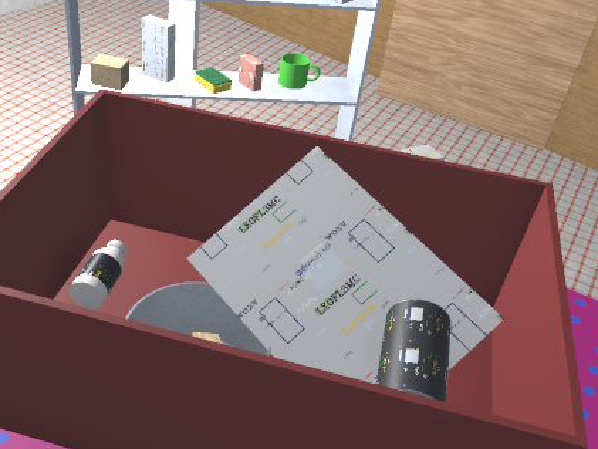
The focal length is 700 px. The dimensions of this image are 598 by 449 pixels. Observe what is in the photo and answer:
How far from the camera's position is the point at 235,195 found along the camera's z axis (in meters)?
0.990

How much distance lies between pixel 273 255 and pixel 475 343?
0.243 meters

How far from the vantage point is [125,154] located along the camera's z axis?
98.7cm

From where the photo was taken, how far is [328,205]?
83.2cm

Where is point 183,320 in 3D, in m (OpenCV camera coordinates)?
(-0.146, 0.121, 0.873)

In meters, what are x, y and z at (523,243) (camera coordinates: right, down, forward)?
(0.289, 0.025, 0.927)

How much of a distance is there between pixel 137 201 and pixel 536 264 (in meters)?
0.560

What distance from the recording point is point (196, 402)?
0.650m

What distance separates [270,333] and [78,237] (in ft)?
1.121

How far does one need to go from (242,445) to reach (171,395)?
0.087 metres

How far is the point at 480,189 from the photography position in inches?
35.69

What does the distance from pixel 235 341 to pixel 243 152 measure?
0.834 ft

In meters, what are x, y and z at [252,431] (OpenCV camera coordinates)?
(-0.045, 0.196, 0.657)

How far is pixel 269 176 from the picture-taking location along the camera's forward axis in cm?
96.0

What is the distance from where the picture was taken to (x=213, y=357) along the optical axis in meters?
0.607

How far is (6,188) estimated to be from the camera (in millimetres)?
741

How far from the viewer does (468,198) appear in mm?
917
